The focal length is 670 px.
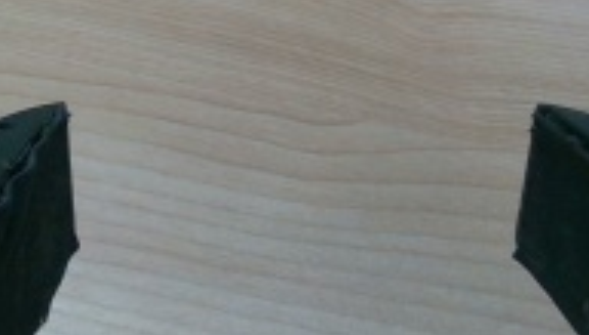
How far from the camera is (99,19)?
0.692 feet

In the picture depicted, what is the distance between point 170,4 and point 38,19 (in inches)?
1.72

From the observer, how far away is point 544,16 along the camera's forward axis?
22.1 centimetres

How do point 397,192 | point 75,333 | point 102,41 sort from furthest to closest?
1. point 102,41
2. point 397,192
3. point 75,333

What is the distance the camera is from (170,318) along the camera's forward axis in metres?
0.163

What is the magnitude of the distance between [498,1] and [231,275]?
0.129m

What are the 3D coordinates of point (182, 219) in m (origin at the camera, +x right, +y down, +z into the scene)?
(-0.030, 0.014, 0.177)

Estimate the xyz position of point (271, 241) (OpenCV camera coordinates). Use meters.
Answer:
(-0.006, 0.019, 0.175)

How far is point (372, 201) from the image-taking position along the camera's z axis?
183 millimetres

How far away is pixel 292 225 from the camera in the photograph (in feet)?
0.582

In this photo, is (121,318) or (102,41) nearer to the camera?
(121,318)

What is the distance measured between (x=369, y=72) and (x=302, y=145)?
0.035 meters

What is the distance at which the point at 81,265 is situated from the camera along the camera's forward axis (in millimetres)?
168

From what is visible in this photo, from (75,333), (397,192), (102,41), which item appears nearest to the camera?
(75,333)

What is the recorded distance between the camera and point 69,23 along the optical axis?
0.688ft

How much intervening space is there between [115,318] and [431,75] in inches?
4.54

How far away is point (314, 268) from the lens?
0.172 m

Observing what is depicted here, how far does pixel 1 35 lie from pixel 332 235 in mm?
123

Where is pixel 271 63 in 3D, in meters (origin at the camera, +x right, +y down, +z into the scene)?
(-0.007, -0.032, 0.205)

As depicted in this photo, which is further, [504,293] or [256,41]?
[256,41]

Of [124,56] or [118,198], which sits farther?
[124,56]

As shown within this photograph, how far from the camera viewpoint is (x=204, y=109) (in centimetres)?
19.5

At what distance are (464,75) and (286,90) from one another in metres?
0.055
